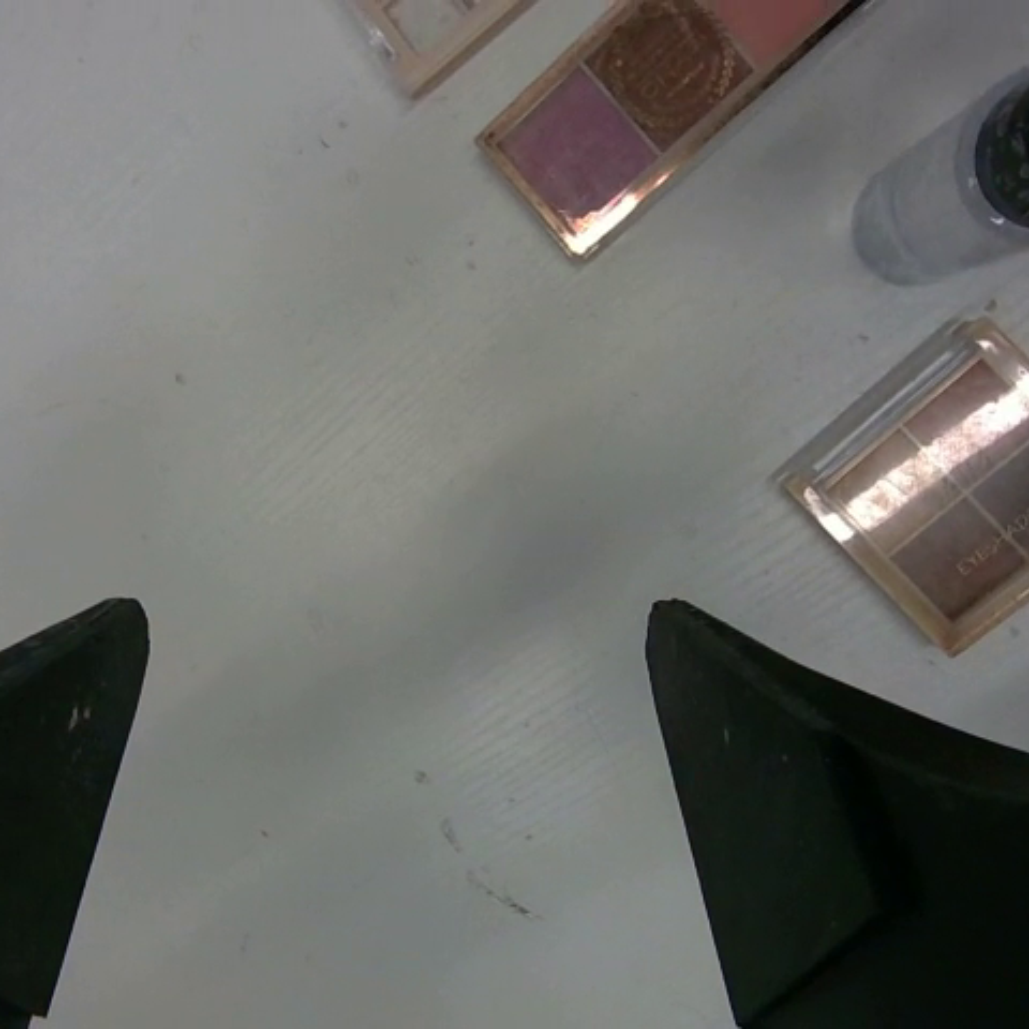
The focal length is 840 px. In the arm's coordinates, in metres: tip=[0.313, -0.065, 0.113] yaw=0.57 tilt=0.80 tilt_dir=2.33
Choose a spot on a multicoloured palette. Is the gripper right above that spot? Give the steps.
Multicoloured palette: at (657, 80)
Where the gripper would land: (480, 538)
Gap right in the image ~ 0.051 m
Gap up in the image ~ 0.130 m
Image right, in the arm's axes = (cos(yaw), sin(yaw)) = (cos(0.57), sin(0.57)) = (0.842, 0.540)
Image up, in the arm's axes = (-sin(yaw), cos(yaw)) = (-0.540, 0.842)
Move = gap right * image right + gap up * image up = 0.051 * (0.842, 0.540) + 0.130 * (-0.540, 0.842) = (-0.027, 0.137) m
Goal = tip + move = (0.313, -0.065) + (-0.027, 0.137) = (0.286, 0.072) m
Length of the move = sqrt((-0.027)**2 + 0.137**2) = 0.140 m
Lined up (within 0.02 m)? 0.140 >= 0.02, so no
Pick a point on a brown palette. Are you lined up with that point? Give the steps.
Brown palette: at (957, 481)
Where the gripper would land: (480, 538)
Gap right in the image ~ 0.134 m
Gap up in the image ~ 0.019 m
Image right, in the arm's axes = (cos(yaw), sin(yaw)) = (cos(0.57), sin(0.57)) = (0.842, 0.540)
Image up, in the arm's axes = (-sin(yaw), cos(yaw)) = (-0.540, 0.842)
Move = gap right * image right + gap up * image up = 0.134 * (0.842, 0.540) + 0.019 * (-0.540, 0.842) = (0.103, 0.088) m
Goal = tip + move = (0.313, -0.065) + (0.103, 0.088) = (0.416, 0.023) m
Length of the move = sqrt(0.103**2 + 0.088**2) = 0.135 m
Lined up (within 0.02 m)? 0.135 >= 0.02, so no
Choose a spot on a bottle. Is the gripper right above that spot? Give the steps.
Bottle: at (1004, 181)
Where the gripper would land: (480, 538)
Gap right in the image ~ 0.110 m
Gap up in the image ~ 0.079 m
Image right, in the arm's axes = (cos(yaw), sin(yaw)) = (cos(0.57), sin(0.57)) = (0.842, 0.540)
Image up, in the arm's axes = (-sin(yaw), cos(yaw)) = (-0.540, 0.842)
Move = gap right * image right + gap up * image up = 0.110 * (0.842, 0.540) + 0.079 * (-0.540, 0.842) = (0.050, 0.126) m
Goal = tip + move = (0.313, -0.065) + (0.050, 0.126) = (0.363, 0.061) m
Length of the move = sqrt(0.050**2 + 0.126**2) = 0.136 m
Lined up (within 0.02 m)? 0.136 >= 0.02, so no
